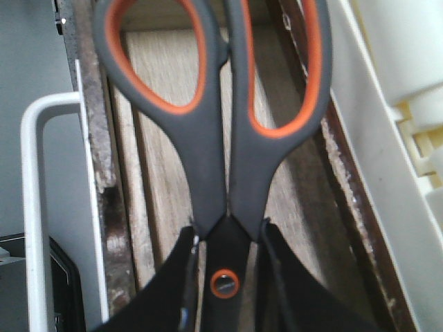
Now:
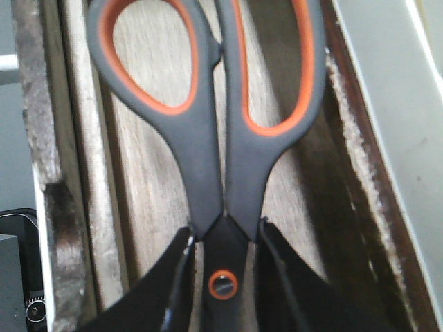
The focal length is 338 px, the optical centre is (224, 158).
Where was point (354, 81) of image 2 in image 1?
[333, 109]
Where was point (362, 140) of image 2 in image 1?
[339, 153]
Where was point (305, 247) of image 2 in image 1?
[303, 248]
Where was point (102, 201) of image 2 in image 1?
[139, 205]
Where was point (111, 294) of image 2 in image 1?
[147, 278]
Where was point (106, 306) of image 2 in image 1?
[144, 287]
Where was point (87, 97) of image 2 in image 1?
[127, 124]
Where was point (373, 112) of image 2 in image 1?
[347, 132]
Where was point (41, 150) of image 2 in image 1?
[102, 163]
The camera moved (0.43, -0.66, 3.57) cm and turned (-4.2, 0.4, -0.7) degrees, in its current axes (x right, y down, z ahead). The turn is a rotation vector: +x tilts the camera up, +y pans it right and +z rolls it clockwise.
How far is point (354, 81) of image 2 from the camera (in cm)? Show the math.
Same point in image 1: (333, 109)
Lens distortion: small
With the camera's turn undone = (333, 109) rotated by (4.2, -0.4, 0.7) degrees = (333, 85)
Parallax in x = 333 - 354 = -21 px
Pixels from centre = 333 - 224 = 109 px
Depth = (focal length * move right - pixels from centre * move ahead) / parallax = (338 * 0.43 - 109 * 3.57) / (-21) = (145.34 - 389.13) / (-21) = -243.79 / (-21) = 11.6 cm
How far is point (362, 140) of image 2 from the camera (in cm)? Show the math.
Same point in image 1: (339, 153)
Lens distortion: small
With the camera's turn undone = (339, 153) rotated by (4.2, -0.4, 0.7) degrees = (337, 130)
Parallax in x = 337 - 362 = -25 px
Pixels from centre = 337 - 224 = 113 px
Depth = (focal length * move right - pixels from centre * move ahead) / parallax = (338 * 0.43 - 113 * 3.57) / (-25) = (145.34 - 403.41) / (-25) = -258.07 / (-25) = 10.3 cm
